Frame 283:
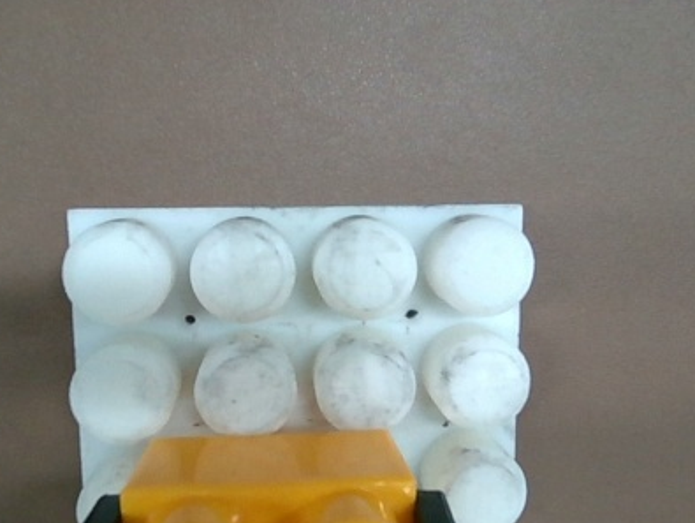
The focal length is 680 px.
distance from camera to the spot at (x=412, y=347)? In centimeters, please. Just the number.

18.9

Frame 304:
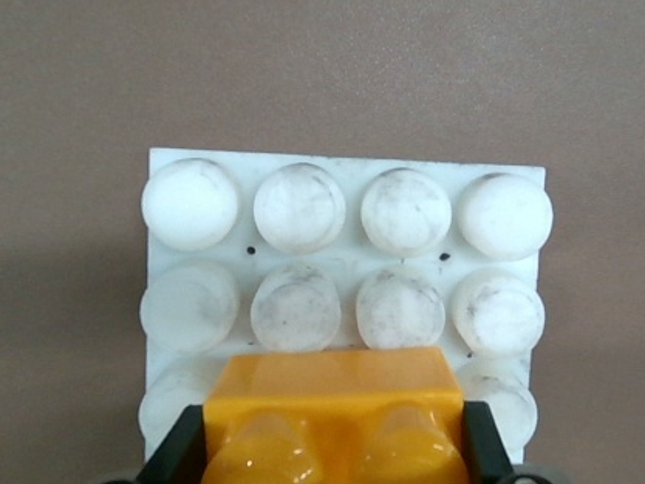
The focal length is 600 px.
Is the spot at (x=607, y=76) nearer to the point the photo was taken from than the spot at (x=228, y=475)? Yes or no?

No

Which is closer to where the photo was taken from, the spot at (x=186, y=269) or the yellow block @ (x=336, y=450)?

yellow block @ (x=336, y=450)

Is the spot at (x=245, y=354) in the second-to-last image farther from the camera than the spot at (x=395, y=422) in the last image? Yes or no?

Yes

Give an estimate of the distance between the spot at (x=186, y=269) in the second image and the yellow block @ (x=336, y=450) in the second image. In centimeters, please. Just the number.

6.6

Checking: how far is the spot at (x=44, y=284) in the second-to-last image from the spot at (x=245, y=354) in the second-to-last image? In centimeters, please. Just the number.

6.3

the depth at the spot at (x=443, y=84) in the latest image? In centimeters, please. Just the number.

18.9

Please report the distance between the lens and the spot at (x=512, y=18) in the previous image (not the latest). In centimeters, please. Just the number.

19.3

